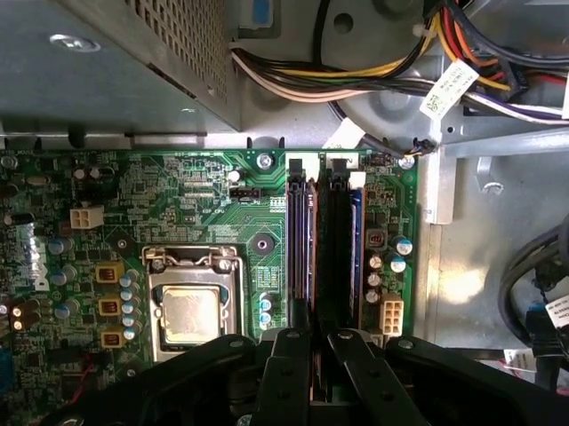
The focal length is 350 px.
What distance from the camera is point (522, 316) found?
204mm

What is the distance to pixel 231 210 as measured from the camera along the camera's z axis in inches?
7.23

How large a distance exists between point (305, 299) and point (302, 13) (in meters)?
0.142

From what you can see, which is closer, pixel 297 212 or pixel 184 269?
pixel 297 212

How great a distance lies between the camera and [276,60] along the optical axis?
165mm

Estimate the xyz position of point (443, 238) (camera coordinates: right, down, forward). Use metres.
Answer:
(0.091, 0.012, 0.201)

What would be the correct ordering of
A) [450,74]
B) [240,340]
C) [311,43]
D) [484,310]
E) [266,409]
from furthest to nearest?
[484,310], [311,43], [450,74], [240,340], [266,409]

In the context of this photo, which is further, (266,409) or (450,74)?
(450,74)

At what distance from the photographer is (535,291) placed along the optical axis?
8.07 inches

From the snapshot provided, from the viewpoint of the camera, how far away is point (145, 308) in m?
0.189

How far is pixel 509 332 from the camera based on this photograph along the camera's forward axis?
207mm

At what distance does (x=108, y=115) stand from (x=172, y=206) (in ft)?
0.220

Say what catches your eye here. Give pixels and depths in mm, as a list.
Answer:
- processor socket [193,313]: 187 mm

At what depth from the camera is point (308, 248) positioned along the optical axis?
0.155 m

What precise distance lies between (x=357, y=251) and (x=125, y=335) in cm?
13.0

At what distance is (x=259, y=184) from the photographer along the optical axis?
182 millimetres

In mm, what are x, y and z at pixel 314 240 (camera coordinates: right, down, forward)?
(13, 10, 151)

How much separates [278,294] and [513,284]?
0.132 metres
